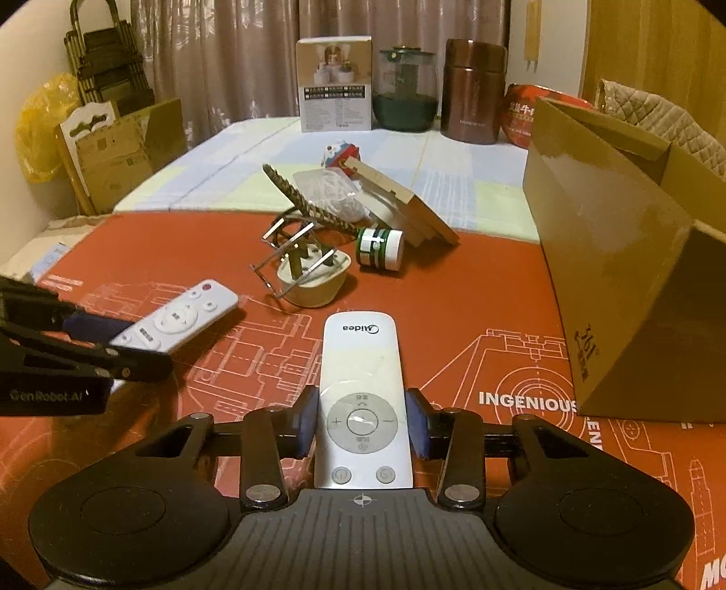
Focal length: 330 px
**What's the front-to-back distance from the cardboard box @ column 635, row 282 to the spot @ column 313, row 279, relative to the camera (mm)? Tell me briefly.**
The spot @ column 313, row 279 is 111 millimetres farther back.

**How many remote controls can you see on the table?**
There are two remote controls on the table.

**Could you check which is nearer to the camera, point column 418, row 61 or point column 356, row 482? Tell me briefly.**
Pretty sure it's point column 356, row 482.

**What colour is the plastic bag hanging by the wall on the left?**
Yellow

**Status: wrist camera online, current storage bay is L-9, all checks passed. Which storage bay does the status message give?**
The status message gives storage bay L-9.

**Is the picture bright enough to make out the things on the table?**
Yes, the scene is lit well enough to see the things on the table clearly.

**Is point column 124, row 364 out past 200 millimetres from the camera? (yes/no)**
No

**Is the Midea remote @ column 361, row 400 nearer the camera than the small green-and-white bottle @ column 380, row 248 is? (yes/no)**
Yes

